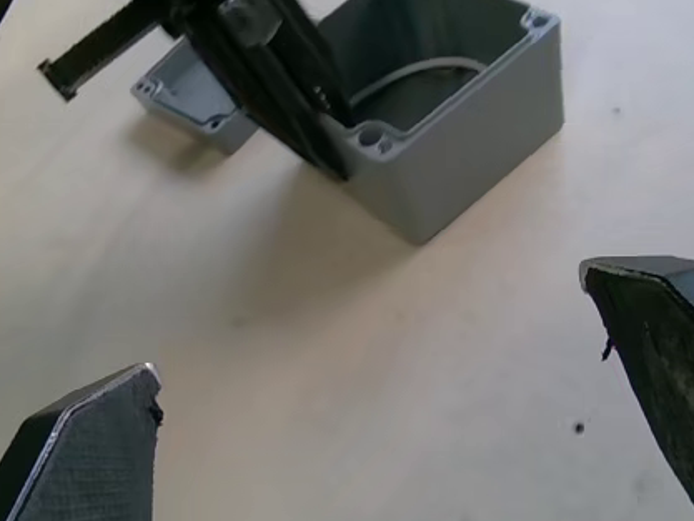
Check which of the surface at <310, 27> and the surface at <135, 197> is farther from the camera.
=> The surface at <135, 197>.
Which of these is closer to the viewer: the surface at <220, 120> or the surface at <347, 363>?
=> The surface at <347, 363>.
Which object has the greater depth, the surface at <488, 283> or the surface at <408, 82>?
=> The surface at <408, 82>.
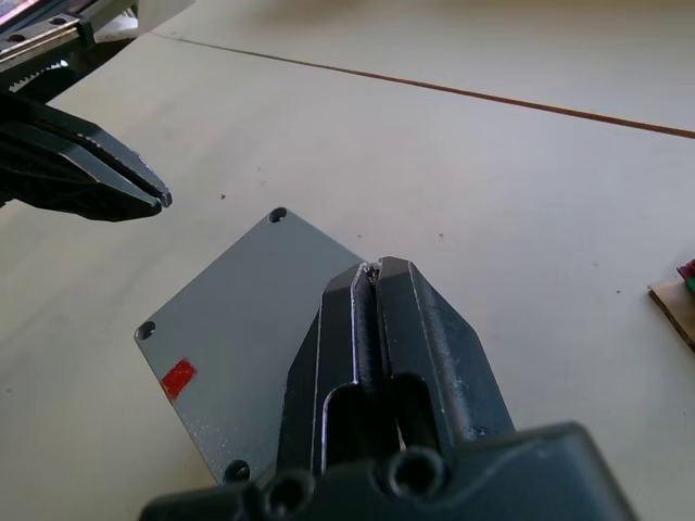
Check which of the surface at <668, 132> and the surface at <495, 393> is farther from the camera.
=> The surface at <668, 132>.
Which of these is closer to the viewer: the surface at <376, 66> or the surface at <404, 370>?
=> The surface at <404, 370>.
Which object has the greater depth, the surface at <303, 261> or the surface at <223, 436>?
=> The surface at <303, 261>.
